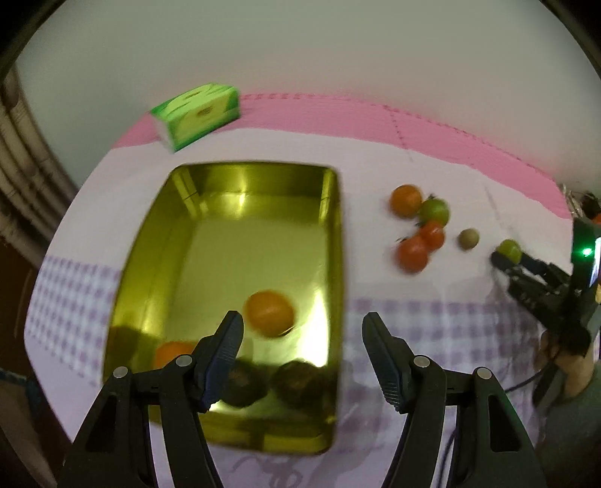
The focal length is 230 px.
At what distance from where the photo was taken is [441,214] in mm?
218

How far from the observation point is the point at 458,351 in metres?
0.17

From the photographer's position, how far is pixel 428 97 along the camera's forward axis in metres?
0.34

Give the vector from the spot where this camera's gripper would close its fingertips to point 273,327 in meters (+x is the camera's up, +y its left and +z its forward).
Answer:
(-0.018, 0.020, 0.033)

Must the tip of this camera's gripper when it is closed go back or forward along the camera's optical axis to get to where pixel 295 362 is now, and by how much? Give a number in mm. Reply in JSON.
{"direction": "forward", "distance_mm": 32}

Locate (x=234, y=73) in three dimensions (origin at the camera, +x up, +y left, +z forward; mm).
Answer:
(368, 135, 345)

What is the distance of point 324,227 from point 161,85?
1.678 feet

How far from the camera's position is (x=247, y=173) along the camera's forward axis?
225mm

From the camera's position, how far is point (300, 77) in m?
0.35

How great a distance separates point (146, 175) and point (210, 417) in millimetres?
322

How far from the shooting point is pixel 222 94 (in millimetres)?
286

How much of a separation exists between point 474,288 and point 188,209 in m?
0.34

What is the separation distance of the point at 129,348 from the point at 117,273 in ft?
0.32

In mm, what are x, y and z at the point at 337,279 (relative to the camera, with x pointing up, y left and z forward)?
(-19, -28, 182)

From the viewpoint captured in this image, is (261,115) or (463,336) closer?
(463,336)

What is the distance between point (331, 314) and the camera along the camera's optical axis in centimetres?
18.9

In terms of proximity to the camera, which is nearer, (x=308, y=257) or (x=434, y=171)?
(x=308, y=257)

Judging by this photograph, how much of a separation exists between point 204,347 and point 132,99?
0.64 metres

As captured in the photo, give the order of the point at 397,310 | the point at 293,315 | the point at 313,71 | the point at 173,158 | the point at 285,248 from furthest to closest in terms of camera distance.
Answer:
the point at 313,71 → the point at 173,158 → the point at 285,248 → the point at 397,310 → the point at 293,315

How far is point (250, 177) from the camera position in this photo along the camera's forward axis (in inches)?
9.03

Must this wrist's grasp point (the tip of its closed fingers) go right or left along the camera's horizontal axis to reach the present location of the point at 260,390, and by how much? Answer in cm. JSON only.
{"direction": "left", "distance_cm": 2.9}

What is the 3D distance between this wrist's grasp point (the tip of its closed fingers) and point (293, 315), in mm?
41

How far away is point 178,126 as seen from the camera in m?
0.27

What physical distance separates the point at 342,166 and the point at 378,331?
9.51 inches

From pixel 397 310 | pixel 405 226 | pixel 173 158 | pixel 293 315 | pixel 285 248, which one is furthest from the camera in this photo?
pixel 173 158

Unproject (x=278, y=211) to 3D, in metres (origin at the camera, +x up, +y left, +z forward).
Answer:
(0.046, 0.024, 0.241)

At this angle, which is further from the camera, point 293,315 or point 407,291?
point 407,291
